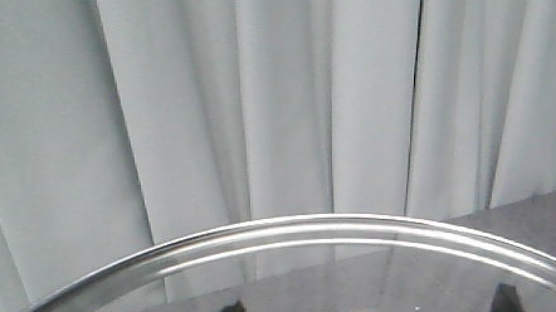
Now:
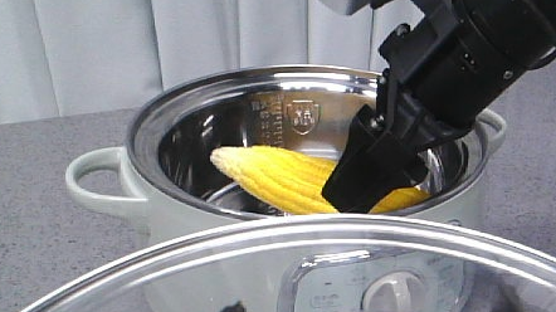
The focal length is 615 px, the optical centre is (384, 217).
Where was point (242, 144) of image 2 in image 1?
out of view
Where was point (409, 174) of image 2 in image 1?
out of view
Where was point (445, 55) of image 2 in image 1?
out of view
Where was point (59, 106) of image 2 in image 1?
hidden
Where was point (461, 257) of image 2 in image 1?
moved
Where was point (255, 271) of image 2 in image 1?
out of view
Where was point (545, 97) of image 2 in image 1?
out of view
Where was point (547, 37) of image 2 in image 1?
moved
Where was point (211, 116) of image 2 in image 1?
out of view
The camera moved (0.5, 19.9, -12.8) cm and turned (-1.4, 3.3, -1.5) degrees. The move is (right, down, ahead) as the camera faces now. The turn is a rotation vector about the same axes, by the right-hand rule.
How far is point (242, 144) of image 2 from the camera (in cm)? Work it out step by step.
Match in image 1: out of view, so can't triangulate
Estimated depth ≈ 50.1 cm
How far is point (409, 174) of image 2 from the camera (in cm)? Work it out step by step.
Match in image 1: out of view, so can't triangulate
Estimated depth ≈ 35.5 cm
